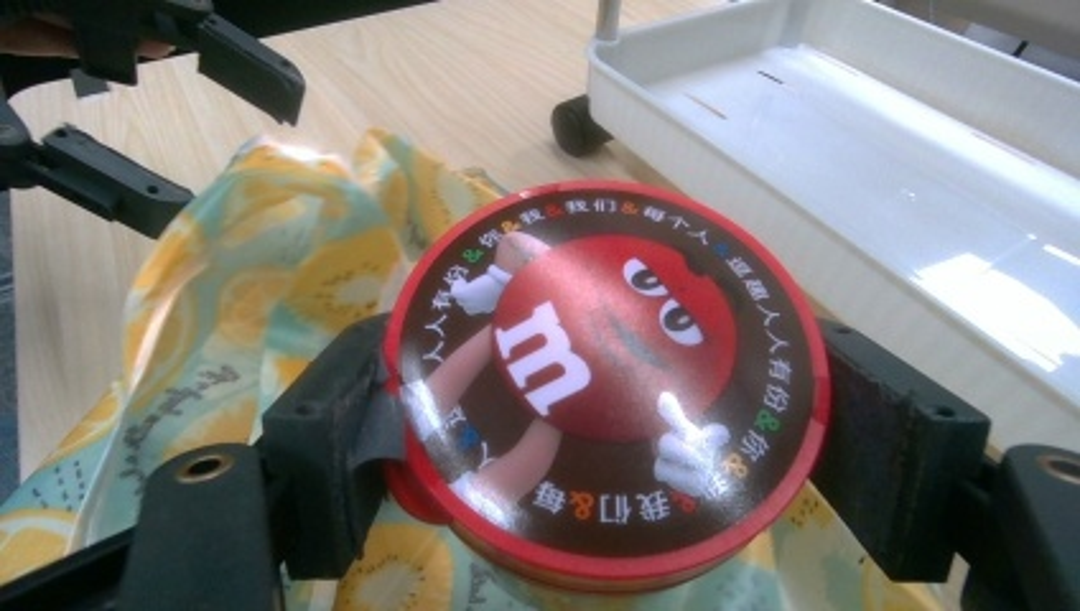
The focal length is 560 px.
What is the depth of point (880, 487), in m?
0.074
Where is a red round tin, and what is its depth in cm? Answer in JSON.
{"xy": [604, 350], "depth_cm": 8.0}
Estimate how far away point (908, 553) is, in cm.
7.1
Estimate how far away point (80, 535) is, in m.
0.152
